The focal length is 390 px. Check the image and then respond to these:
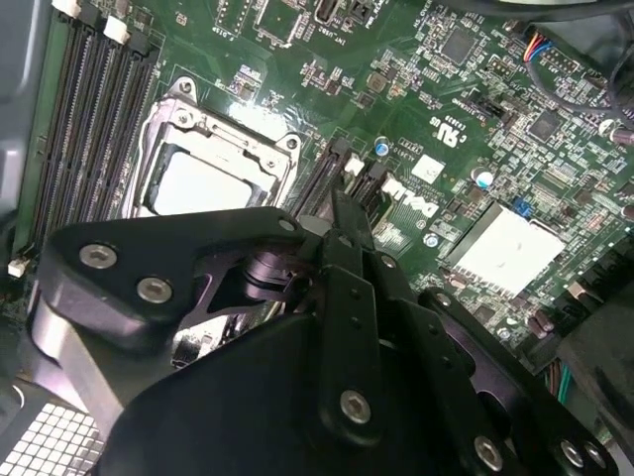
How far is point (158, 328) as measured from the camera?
6.9cm

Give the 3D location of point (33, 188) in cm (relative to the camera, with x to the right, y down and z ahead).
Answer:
(-15.3, -2.5, 21.1)

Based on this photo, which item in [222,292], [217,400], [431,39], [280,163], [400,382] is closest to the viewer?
[217,400]

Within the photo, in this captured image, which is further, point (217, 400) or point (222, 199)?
point (222, 199)

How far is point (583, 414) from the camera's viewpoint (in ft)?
0.69

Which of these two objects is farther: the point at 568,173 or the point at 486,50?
the point at 568,173

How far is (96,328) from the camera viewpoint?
0.226 feet

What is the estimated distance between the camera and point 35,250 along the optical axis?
22.6 centimetres

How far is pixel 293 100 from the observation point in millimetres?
185

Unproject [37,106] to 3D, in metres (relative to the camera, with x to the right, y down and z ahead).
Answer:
(-0.135, -0.062, 0.189)

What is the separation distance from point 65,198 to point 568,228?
27.6cm

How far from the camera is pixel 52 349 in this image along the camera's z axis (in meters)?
0.07

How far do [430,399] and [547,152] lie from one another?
0.545 ft

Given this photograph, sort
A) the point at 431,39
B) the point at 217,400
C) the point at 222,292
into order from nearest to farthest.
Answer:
the point at 217,400 → the point at 222,292 → the point at 431,39

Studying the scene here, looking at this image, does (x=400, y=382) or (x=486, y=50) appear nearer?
(x=400, y=382)

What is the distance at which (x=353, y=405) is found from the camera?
0.07 meters

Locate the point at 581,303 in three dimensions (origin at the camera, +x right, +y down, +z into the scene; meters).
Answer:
(0.155, 0.040, 0.226)

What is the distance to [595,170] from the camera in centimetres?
19.7

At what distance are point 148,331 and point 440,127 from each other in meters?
0.17

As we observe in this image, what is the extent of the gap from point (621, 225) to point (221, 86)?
0.730 feet

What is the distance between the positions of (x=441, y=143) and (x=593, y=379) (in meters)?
0.14

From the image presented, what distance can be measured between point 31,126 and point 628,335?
1.030 feet

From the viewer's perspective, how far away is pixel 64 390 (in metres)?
0.08
